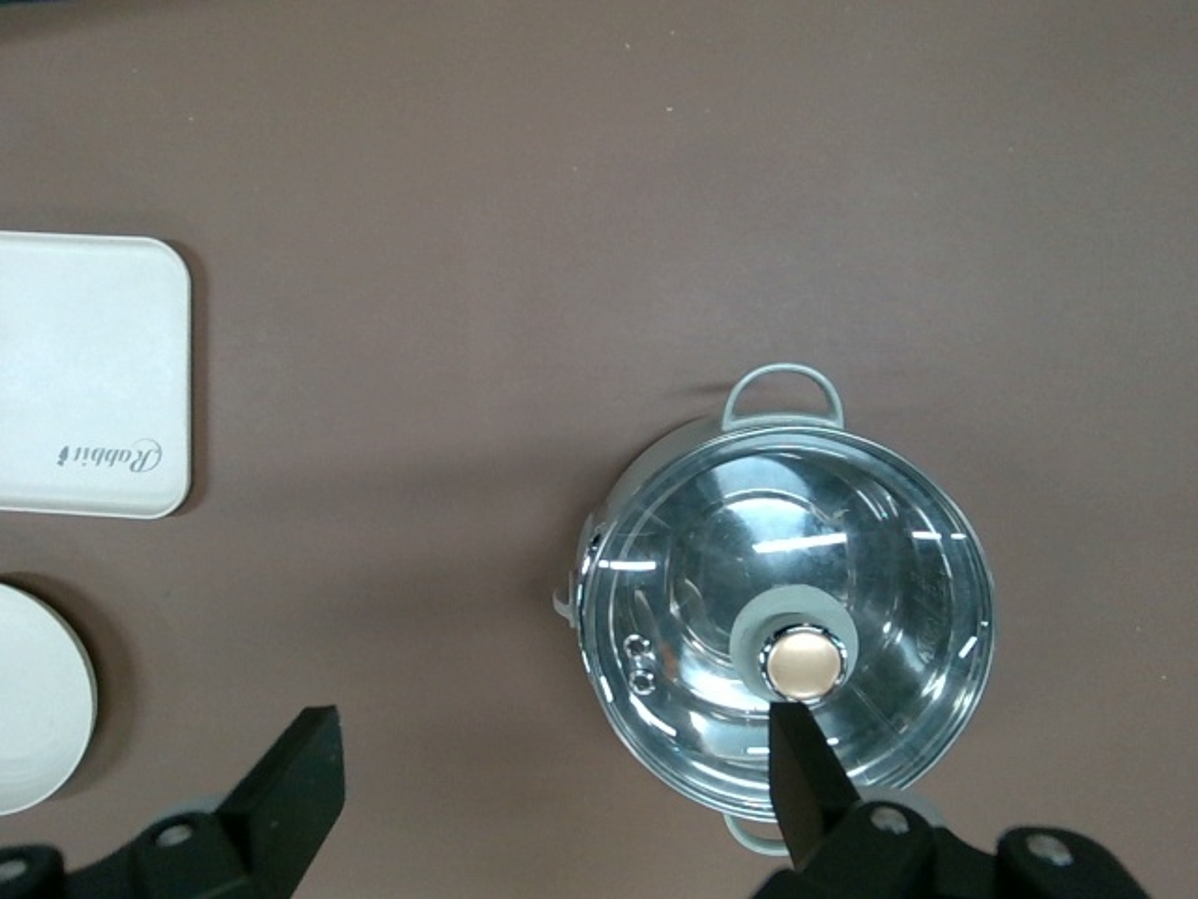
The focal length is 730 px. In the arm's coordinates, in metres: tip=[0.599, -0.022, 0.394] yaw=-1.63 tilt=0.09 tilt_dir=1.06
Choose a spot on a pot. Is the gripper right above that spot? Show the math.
Pot: at (787, 618)
Going straight down, the gripper lands at: (618, 515)
Error right in the image ~ 0.092 m
Error up in the image ~ -0.048 m
Image right, in the arm's axes = (cos(yaw), sin(yaw)) = (cos(-1.63), sin(-1.63)) = (-0.059, -0.998)
Image up, in the arm's axes = (-sin(yaw), cos(yaw)) = (0.998, -0.059)
Move = error right * image right + error up * image up = 0.092 * (-0.059, -0.998) + (-0.048) * (0.998, -0.059) = (-0.053, -0.089) m
New position = tip + move = (0.599, -0.022) + (-0.053, -0.089) = (0.546, -0.111) m
Length of the move = sqrt((-0.053)**2 + (-0.089)**2) = 0.104 m
Lined up (within 0.02 m)? 0.104 >= 0.02, so no
